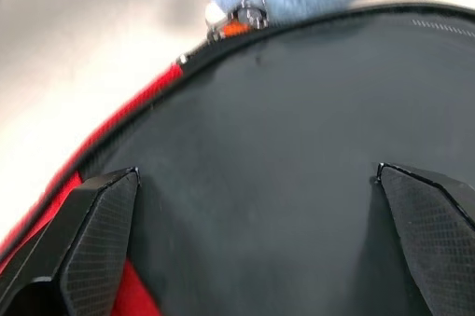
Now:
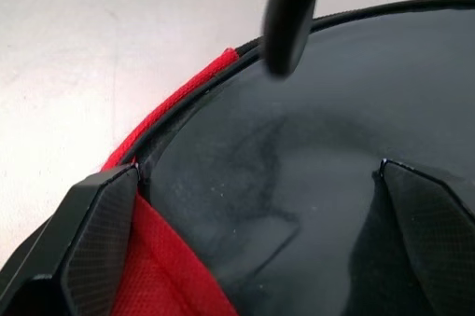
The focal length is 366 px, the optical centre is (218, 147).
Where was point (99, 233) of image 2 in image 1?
on the gripper
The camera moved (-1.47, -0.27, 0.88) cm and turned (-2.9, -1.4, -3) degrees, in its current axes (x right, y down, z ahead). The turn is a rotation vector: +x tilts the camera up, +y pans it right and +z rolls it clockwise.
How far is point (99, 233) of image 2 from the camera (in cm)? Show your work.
Same point in image 1: it moves with the camera, so can't triangulate
Depth by eye ≈ 7.2 cm
